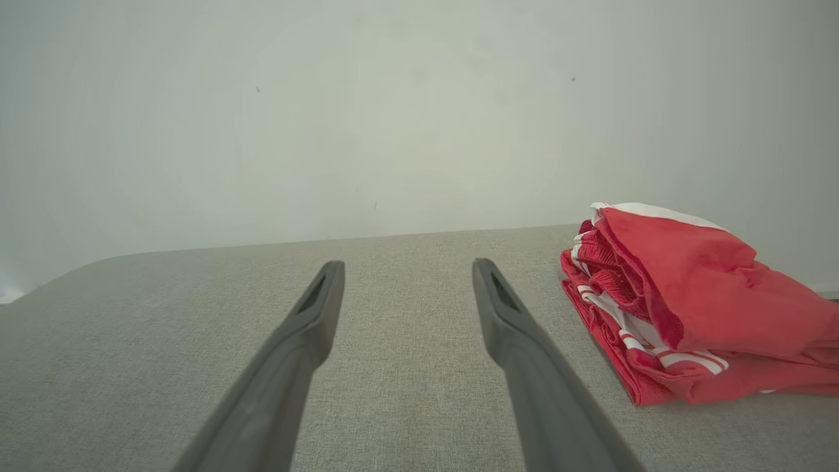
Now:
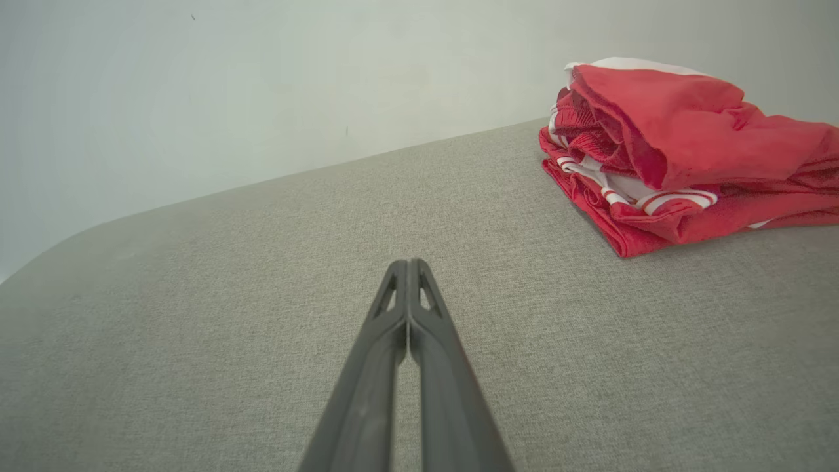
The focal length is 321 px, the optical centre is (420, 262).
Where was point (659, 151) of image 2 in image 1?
[677, 317]
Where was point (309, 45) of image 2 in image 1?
[358, 129]
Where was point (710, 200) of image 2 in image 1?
[722, 367]
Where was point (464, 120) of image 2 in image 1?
[487, 210]
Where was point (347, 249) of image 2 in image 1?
[369, 343]
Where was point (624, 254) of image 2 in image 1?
[638, 402]
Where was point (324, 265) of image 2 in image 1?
[345, 358]
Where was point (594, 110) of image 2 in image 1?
[616, 255]
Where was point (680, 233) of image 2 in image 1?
[692, 394]
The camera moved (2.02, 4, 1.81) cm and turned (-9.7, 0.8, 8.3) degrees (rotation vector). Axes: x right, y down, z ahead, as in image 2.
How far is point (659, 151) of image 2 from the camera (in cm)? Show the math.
Match in image 1: (677, 317)
Lens distortion: small
Corrected for the turn = (677, 317) rotated by (9.7, -0.8, -8.3) degrees = (670, 225)
Parallax in y = 225 - 151 = 74 px
Pixels from centre = 225 - 262 = -37 px
Depth = (focal length × move down - pixels from centre × move ahead) / parallax = (321 × 4 - (-37) × 1.81) / 74 = (1284 - (-66.97)) / 74 = 1350.97 / 74 = 18.3 cm
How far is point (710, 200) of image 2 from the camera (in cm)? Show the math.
Match in image 1: (722, 367)
Lens distortion: too large to triangulate
Depth by eye ≈ 17.9 cm
